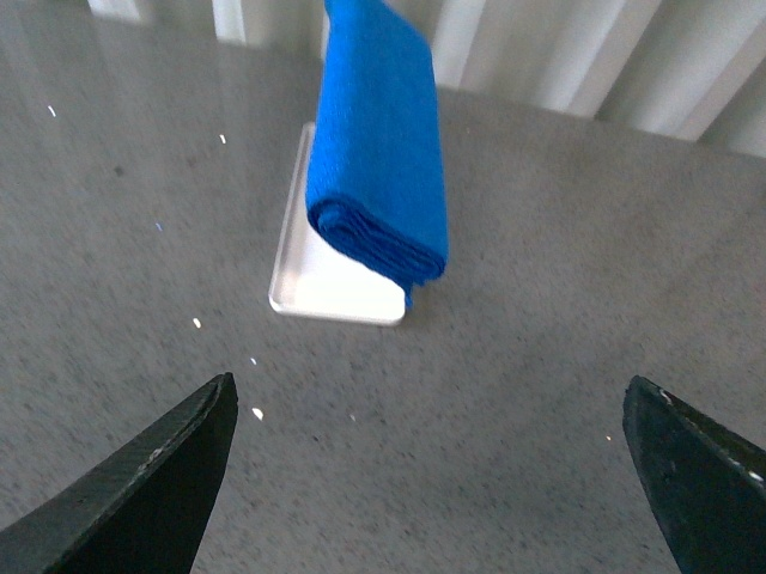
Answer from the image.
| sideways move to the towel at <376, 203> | Left 1.2cm. |
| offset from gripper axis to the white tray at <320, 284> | Left 6.1cm, then down 12.2cm. |
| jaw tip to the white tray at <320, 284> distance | 30.5cm. |
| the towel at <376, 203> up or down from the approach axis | Down. |
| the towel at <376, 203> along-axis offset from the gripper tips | 18.3cm. |
